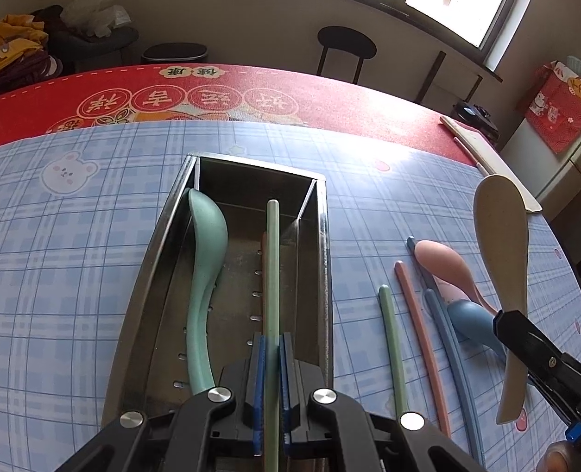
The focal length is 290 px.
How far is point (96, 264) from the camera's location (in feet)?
0.51

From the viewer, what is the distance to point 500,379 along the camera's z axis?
0.592ft

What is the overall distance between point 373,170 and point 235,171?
0.566ft

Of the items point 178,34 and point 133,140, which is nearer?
point 133,140

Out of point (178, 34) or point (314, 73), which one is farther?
point (314, 73)

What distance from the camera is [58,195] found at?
0.587ft

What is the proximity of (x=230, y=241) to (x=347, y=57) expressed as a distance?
1187 mm

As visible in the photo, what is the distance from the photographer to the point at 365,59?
1.10 metres

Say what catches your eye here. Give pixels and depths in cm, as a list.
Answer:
- black stool [347, 47]: 96.3 cm
- steel utensil tray [321, 246]: 15.9 cm
- green chopstick [273, 255]: 13.4 cm
- red tablecloth [365, 98]: 45.2 cm
- mint green spoon [205, 255]: 15.3 cm
- pink chopstick [421, 339]: 18.3 cm

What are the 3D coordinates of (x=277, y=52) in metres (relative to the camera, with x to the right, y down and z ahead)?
(-0.037, -0.758, 0.995)

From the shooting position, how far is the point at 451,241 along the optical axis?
268 millimetres

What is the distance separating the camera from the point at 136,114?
270mm

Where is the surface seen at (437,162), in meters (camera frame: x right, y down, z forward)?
(0.219, -0.114, 0.377)

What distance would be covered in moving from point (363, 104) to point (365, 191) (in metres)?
0.24

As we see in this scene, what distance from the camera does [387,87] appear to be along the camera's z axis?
1236 millimetres

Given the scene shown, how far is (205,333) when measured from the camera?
0.465 ft

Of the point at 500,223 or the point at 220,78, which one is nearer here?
the point at 500,223

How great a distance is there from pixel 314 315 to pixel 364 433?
0.271ft
